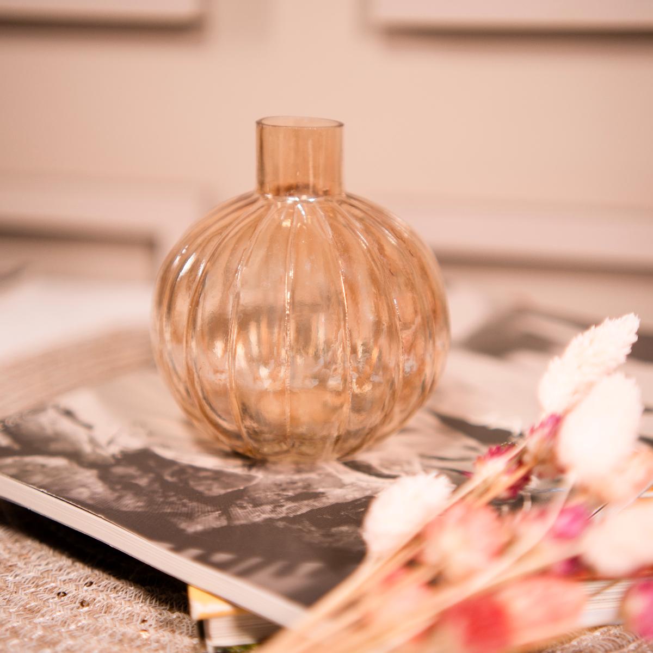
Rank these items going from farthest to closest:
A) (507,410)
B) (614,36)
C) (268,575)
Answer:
(614,36) > (507,410) > (268,575)

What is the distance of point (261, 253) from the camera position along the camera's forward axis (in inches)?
11.2

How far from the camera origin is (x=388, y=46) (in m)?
0.56

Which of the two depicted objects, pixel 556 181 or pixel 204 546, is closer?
pixel 204 546

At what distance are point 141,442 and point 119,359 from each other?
0.41 ft

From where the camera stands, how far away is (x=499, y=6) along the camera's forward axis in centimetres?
52

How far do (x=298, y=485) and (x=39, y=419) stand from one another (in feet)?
0.47

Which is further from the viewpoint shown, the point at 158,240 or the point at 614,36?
the point at 158,240

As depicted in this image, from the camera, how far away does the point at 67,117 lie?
638mm

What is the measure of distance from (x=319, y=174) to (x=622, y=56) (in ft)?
1.15

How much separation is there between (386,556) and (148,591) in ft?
0.34

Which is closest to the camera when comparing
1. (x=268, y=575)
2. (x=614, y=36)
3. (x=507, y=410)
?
(x=268, y=575)

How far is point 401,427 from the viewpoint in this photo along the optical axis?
0.32 meters

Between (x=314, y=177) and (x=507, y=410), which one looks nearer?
(x=314, y=177)

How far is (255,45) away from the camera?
576mm

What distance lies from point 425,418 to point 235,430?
113 millimetres

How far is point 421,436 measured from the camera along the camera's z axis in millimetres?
343

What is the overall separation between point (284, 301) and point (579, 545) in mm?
137

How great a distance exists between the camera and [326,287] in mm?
279

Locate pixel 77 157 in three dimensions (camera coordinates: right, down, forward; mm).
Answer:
(-229, -156, 648)

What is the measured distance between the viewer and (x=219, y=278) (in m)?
0.29

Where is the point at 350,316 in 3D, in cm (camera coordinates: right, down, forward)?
(1, 0, 28)

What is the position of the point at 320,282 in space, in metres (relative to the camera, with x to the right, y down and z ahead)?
(0.00, -0.02, 0.28)
